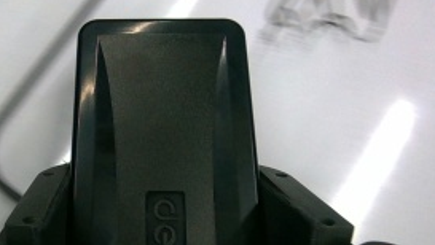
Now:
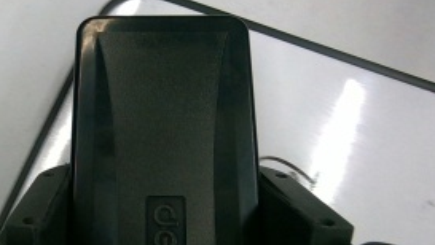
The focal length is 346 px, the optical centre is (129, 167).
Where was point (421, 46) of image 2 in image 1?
out of view
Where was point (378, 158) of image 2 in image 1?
out of view
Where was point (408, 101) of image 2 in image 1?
out of view
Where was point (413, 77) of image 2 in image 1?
out of view
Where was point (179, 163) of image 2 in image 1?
moved
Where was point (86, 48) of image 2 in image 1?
moved
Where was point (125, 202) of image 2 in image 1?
moved
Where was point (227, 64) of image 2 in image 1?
moved
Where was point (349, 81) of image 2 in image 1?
out of view
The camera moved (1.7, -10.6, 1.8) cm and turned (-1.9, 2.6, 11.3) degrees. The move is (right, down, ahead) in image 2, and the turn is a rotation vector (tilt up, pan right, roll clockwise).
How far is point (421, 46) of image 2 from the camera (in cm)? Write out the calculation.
Match in image 1: out of view, so can't triangulate
Depth ≈ 12.6 cm
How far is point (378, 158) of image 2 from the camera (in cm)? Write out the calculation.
Match in image 1: out of view, so can't triangulate
Depth ≈ 11.6 cm
